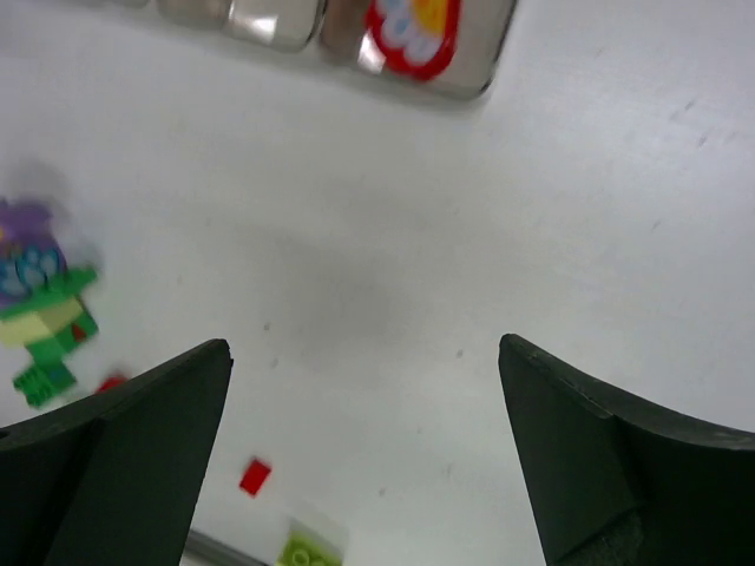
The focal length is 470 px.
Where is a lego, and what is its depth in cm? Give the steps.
Pixel: (40, 382)
Edges: (33, 366), (53, 396)
Span in the image = √((53 - 33)² + (396 - 366)²) = 36 px
Real span ≈ 2.8 cm
Depth = focal length × real span / span in the image = 470 × 2.8 / 36 = 36.6 cm
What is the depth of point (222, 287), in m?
0.32
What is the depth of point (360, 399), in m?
0.32
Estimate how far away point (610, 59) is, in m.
0.23
